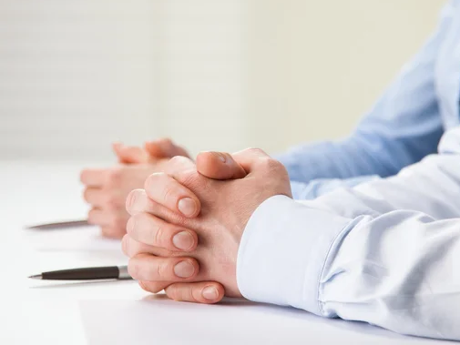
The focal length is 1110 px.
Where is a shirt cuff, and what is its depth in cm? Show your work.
Location: (286, 252)
Edges: (265, 301), (306, 206)
Size in pixels = √((306 - 265)² + (301 - 206)²) = 103 px
Real size ≈ 6.8 cm
Distance = focal length × real size / size in pixels = 1110 × 6.8 / 103 = 73.3 cm
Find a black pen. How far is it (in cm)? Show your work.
Location: (86, 274)
Edges: (28, 277), (127, 272)
Size in pixels = √((127 - 28)² + (277 - 272)²) = 99 px
Real size ≈ 7.2 cm
Distance = focal length × real size / size in pixels = 1110 × 7.2 / 99 = 80.7 cm
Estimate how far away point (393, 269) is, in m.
0.693
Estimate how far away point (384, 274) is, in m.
0.695
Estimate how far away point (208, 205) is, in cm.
76.5
